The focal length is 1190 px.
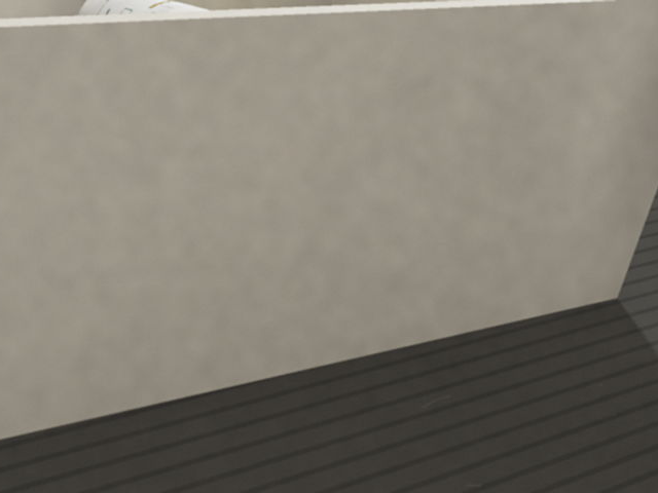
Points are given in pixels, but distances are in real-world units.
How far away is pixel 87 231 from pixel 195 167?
46mm

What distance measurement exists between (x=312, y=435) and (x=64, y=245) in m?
0.14

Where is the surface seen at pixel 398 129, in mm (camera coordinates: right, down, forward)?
(28, -48, 490)

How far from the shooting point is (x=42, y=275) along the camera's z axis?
42.9cm

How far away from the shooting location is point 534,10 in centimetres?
49.7

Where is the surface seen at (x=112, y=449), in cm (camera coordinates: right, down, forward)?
(-8.5, 8.0, 46.6)

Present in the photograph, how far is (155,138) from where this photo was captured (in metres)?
0.42

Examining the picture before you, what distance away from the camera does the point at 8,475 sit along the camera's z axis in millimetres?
442

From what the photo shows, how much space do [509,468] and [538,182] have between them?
13.6 centimetres

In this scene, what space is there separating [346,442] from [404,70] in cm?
15.5

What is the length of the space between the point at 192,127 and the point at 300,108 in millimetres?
46

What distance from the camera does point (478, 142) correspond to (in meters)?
0.52

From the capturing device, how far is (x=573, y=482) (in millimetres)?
503

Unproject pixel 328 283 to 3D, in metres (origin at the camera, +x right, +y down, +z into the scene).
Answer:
(0.000, 0.016, 0.515)

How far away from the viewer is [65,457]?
17.97 inches

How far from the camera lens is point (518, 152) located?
53.9 cm

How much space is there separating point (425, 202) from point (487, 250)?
0.06 m

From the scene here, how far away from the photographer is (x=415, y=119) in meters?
0.49
